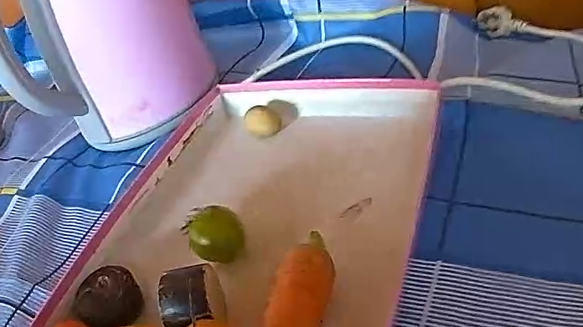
Compared with the carrot near (x=292, y=319), does the green fruit near (x=215, y=233) have more room between it and the photo's top edge? -> no
Which of the image's two halves, right or left, should you print if you want the part of the pink-rimmed tray near (x=380, y=212) out of the print? -> left
